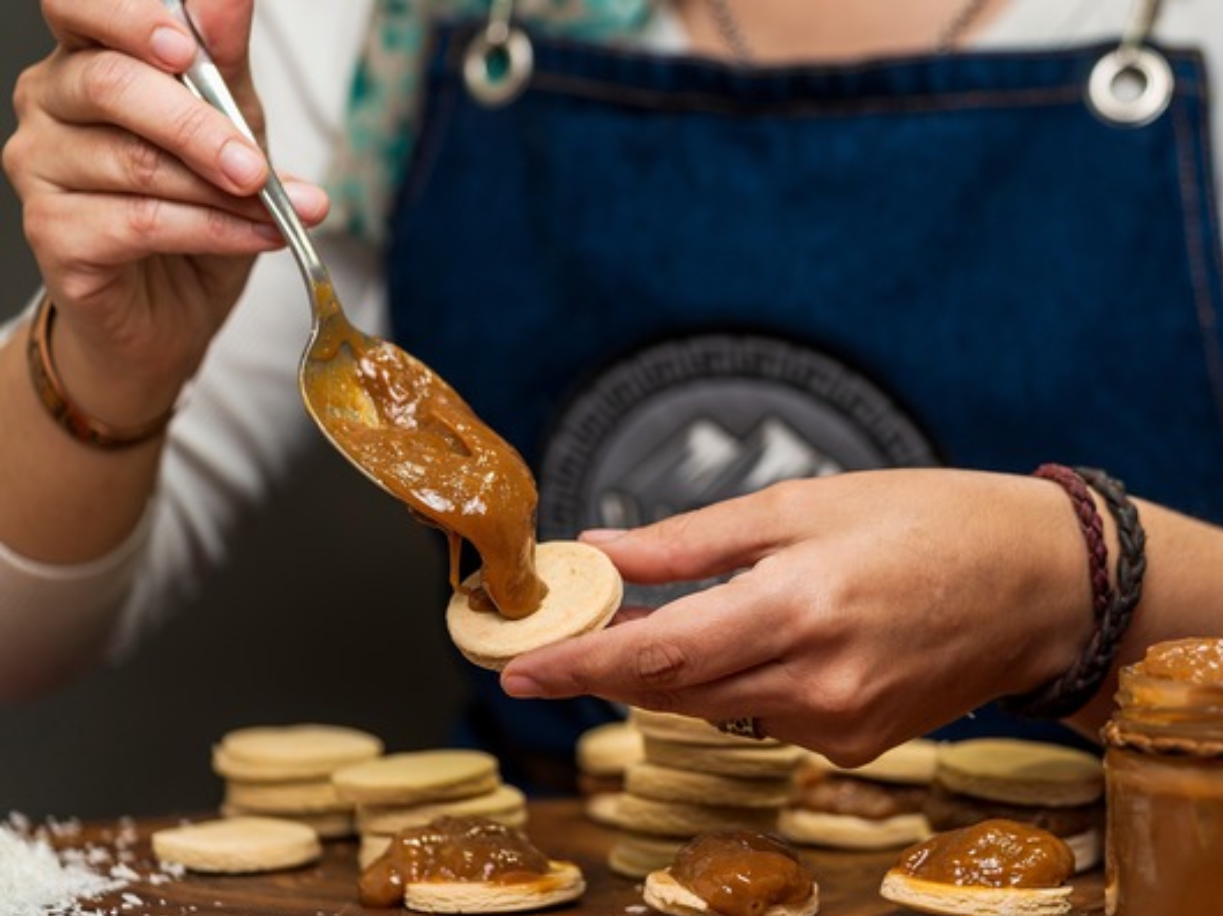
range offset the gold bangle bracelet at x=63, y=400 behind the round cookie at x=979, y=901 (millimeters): 186
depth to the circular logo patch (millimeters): 1112
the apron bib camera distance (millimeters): 1114
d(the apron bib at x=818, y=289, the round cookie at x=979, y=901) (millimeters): 341
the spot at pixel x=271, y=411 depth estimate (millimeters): 1203
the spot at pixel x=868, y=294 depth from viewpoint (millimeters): 1113
